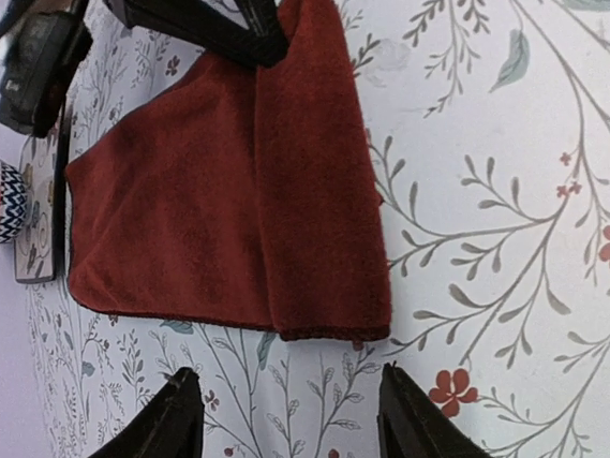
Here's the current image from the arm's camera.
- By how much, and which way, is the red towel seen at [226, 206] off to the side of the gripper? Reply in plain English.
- That's 1.2 inches to the left.
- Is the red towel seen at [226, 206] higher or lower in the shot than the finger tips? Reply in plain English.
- The red towel seen at [226, 206] is higher in the shot.
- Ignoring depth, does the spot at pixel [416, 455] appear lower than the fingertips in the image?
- Yes.
